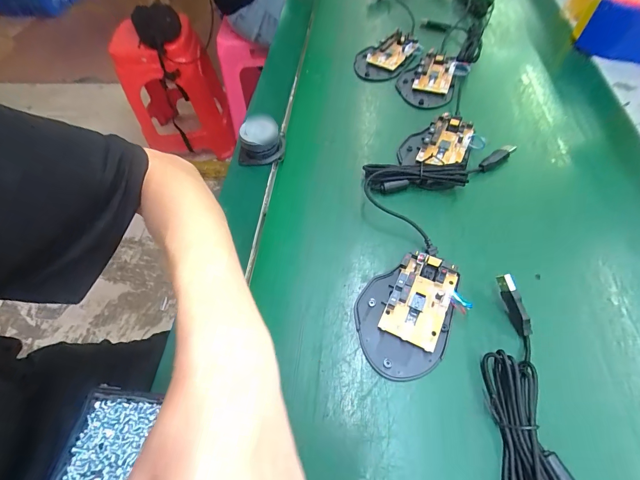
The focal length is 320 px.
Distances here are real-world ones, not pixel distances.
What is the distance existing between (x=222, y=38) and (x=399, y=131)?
2.840ft

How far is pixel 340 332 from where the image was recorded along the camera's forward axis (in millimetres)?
256

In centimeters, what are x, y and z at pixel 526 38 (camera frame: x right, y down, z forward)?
(31.4, -30.5, 49.2)

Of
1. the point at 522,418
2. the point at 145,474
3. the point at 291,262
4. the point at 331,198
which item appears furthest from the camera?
the point at 291,262

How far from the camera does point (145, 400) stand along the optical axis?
0.742ft

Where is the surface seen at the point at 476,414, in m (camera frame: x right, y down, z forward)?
(0.109, 0.122, 0.226)

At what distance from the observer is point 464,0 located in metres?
0.498

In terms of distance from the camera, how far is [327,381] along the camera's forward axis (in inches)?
9.45

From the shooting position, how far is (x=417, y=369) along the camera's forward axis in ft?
0.785

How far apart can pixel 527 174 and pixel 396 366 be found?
23.8 centimetres

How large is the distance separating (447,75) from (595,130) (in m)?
0.244

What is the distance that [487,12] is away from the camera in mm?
474

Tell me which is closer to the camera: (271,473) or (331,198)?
(271,473)

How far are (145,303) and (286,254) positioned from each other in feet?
1.748

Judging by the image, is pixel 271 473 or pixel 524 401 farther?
pixel 524 401

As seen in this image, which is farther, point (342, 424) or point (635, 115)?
point (635, 115)

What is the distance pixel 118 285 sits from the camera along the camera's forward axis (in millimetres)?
1080

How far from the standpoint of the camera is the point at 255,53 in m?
1.023

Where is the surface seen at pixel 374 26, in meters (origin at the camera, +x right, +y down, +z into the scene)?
(0.086, -0.337, 0.511)

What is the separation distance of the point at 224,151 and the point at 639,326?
131.7 centimetres

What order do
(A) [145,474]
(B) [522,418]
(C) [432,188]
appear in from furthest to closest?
1. (C) [432,188]
2. (B) [522,418]
3. (A) [145,474]

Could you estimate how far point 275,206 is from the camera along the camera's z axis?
0.842 m

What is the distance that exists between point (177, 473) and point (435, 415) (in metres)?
0.166
